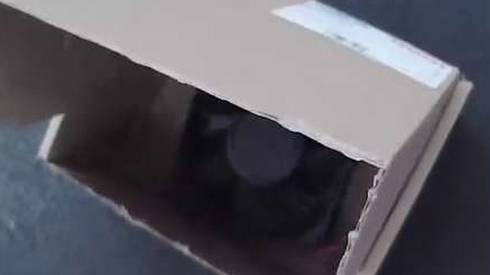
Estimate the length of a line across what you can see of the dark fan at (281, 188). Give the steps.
Physical size: about 9.5 cm
Edge pixels: (182, 147), (336, 212)
Apparent size = sqrt((336 - 182)^2 + (212 - 147)^2) = 167 px
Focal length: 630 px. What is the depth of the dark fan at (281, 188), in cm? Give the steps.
Distance = focal length * physical size / apparent size = 630 * 9.5 / 167 = 35.8 cm
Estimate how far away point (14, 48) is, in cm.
22.7
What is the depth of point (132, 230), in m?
0.39
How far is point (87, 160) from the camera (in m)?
0.34
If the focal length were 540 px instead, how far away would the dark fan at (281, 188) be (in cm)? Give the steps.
Distance = focal length * physical size / apparent size = 540 * 9.5 / 167 = 30.7 cm
